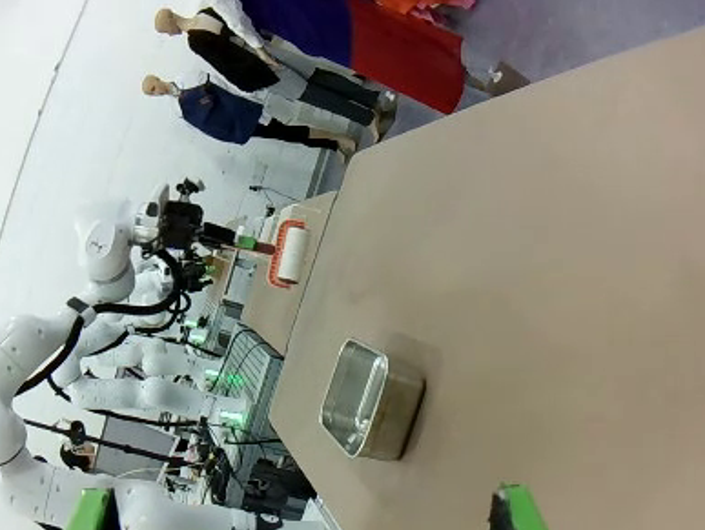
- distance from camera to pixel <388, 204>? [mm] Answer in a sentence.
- The range from the camera to pixel <388, 204> is 1078 millimetres.
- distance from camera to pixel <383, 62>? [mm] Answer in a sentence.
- The range from the camera to pixel <383, 62> is 2654 millimetres.
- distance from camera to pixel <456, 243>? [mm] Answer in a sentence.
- The range from the camera to pixel <456, 243> is 804 millimetres.
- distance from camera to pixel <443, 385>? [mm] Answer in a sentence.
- The range from the camera to pixel <443, 385> is 709 millimetres.
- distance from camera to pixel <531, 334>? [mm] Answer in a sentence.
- The range from the camera to pixel <531, 334> is 591 millimetres.
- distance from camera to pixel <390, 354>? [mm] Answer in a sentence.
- The range from the camera to pixel <390, 354> is 877 millimetres.
